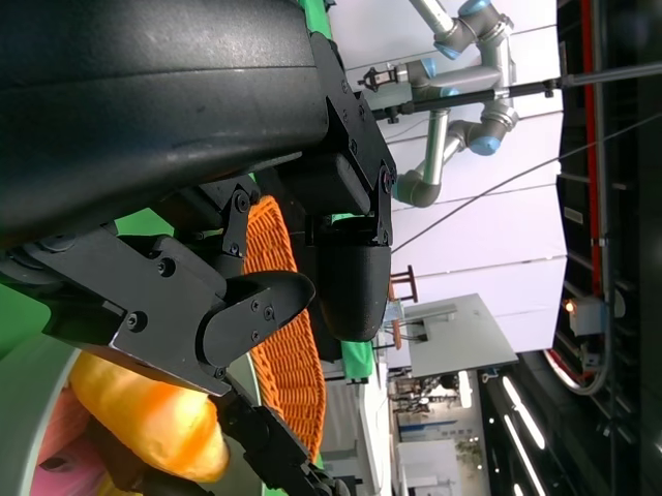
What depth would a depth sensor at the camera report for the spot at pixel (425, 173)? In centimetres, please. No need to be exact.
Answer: About 158 centimeters
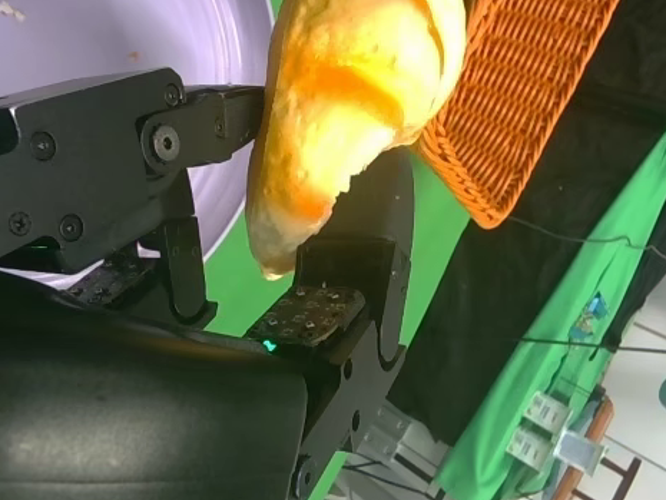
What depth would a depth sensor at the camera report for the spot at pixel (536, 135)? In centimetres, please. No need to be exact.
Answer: About 43 centimeters
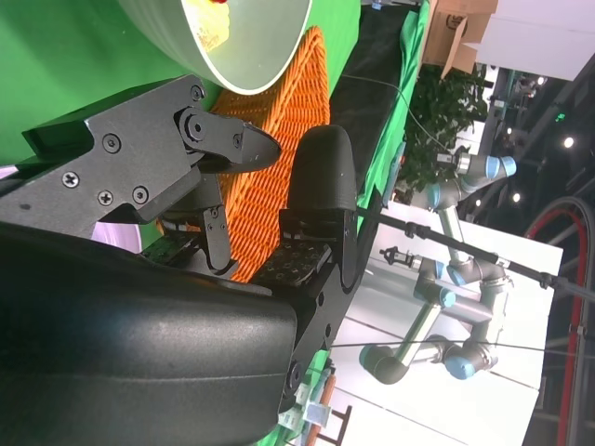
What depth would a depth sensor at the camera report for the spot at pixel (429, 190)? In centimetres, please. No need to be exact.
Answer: About 169 centimeters
